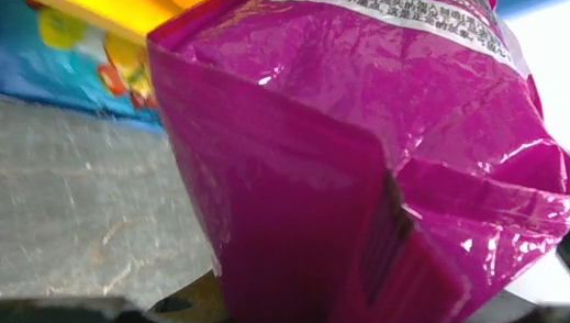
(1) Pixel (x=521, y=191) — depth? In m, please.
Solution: approx. 0.062 meters
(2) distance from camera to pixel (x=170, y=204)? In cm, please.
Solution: approx. 49.5 centimeters
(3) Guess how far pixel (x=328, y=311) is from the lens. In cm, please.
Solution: approx. 6.6 centimeters
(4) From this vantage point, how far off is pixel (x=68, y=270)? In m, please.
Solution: approx. 0.390 meters
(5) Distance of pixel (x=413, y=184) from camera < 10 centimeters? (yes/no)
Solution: yes
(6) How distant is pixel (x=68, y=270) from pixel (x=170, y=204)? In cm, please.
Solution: approx. 12.4 centimeters
